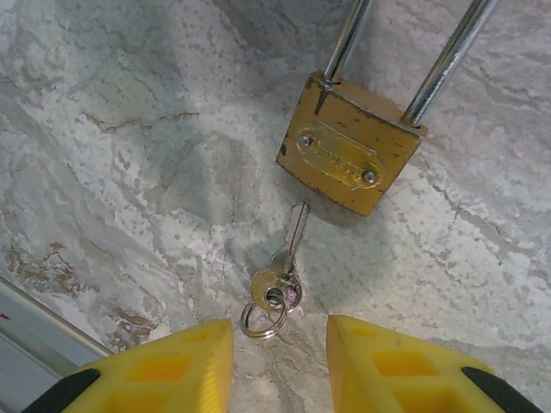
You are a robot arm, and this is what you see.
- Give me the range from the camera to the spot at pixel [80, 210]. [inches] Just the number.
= 4.8
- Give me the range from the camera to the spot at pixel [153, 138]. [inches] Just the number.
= 4.5
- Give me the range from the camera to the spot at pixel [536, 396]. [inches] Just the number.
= 3.4
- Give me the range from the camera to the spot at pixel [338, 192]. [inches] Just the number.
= 3.3
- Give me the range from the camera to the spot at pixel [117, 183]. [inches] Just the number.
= 4.6
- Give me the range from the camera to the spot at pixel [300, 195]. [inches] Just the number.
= 4.0
